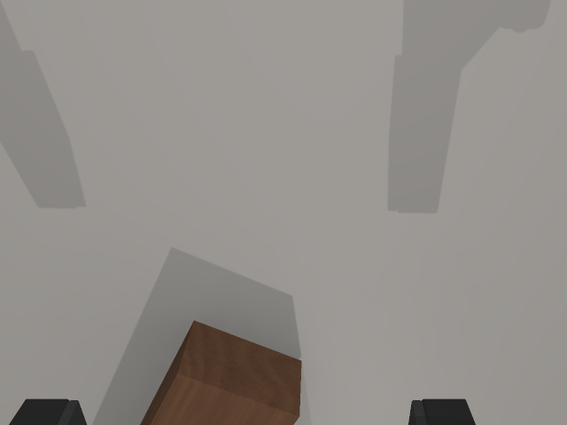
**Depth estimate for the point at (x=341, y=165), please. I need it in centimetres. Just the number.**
11.2

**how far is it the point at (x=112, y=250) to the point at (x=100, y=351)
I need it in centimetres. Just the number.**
3.5

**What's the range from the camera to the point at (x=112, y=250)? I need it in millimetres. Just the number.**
127

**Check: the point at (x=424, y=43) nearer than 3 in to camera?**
nope

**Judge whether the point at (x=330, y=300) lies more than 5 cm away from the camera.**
yep

